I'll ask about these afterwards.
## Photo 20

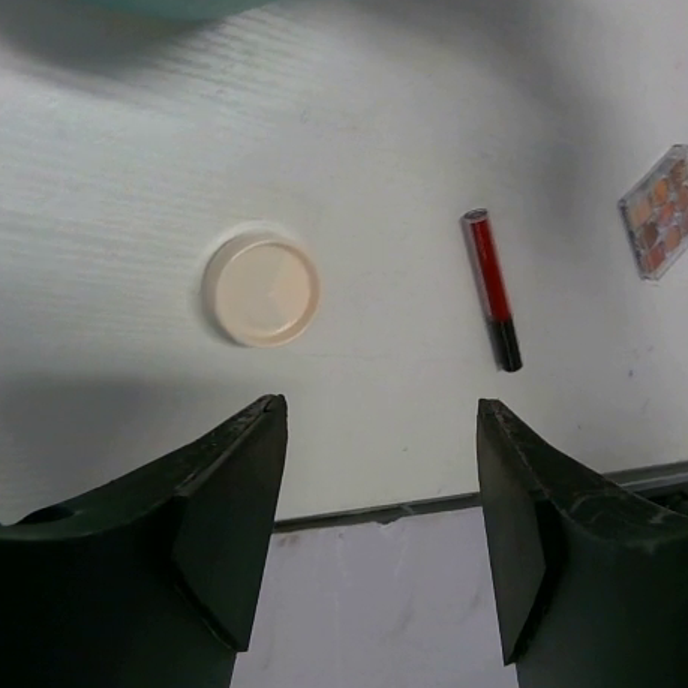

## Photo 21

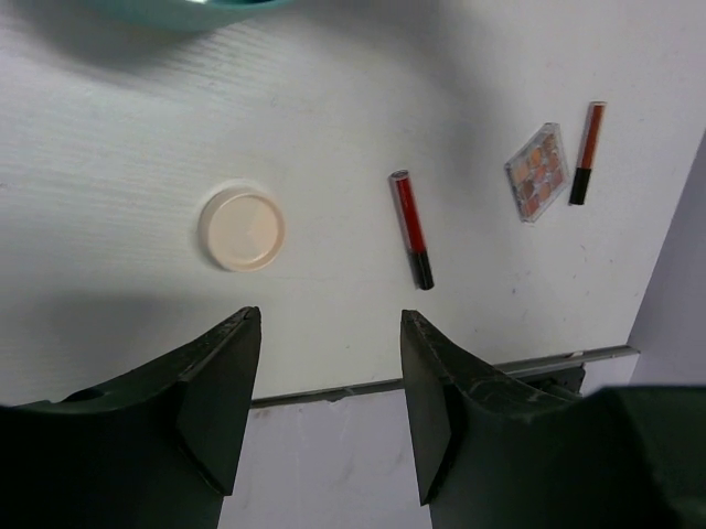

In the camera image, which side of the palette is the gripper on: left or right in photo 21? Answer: left
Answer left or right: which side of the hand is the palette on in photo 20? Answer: right
